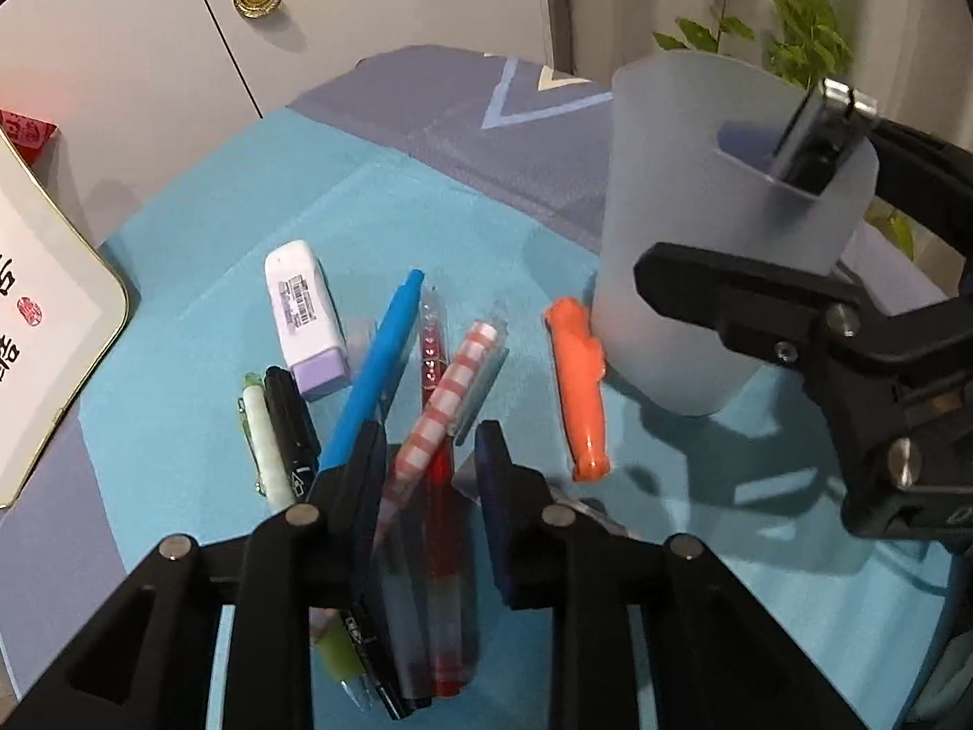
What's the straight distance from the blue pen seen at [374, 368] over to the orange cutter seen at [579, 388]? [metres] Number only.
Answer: 0.070
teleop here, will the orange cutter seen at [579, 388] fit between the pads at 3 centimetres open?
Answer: Yep.
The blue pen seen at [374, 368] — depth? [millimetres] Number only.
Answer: 146
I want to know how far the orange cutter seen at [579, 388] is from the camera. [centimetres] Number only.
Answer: 13.3
